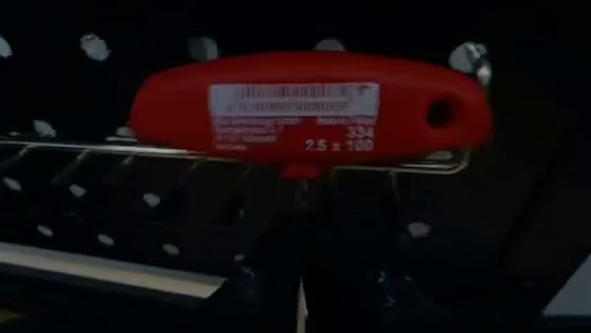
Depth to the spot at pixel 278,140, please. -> 85mm.
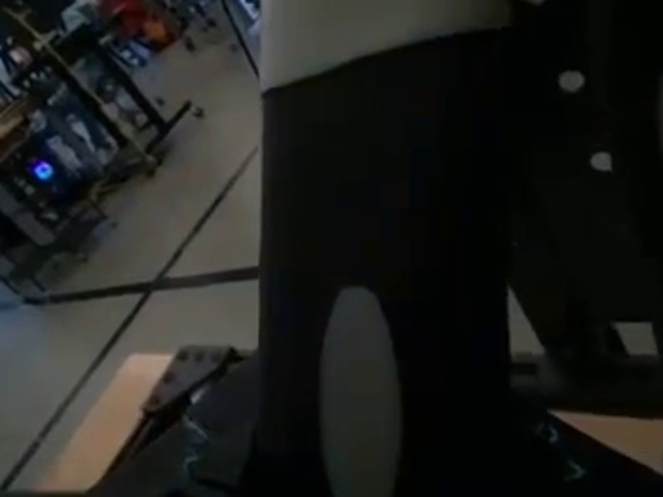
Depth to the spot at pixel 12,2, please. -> 3424mm.
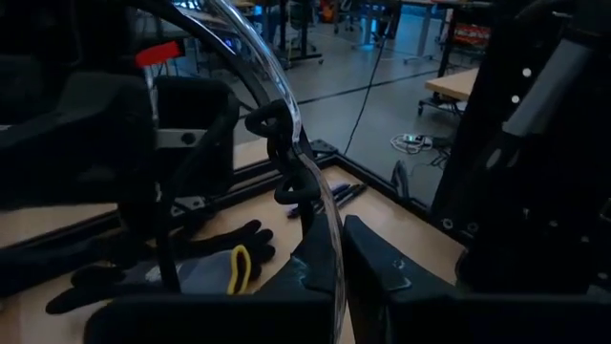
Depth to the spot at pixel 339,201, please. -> 532mm.
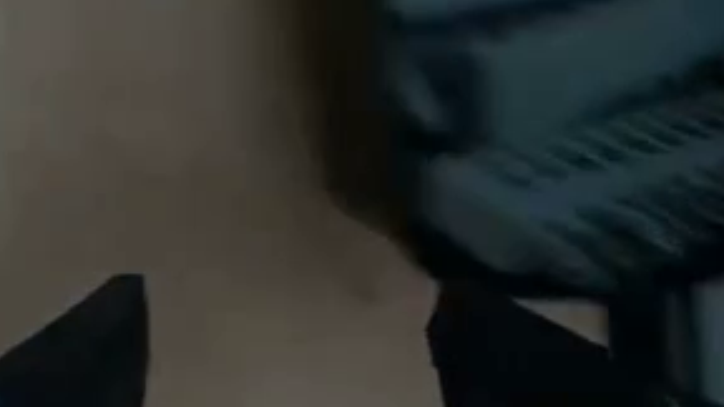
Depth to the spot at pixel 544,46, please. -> 137mm.
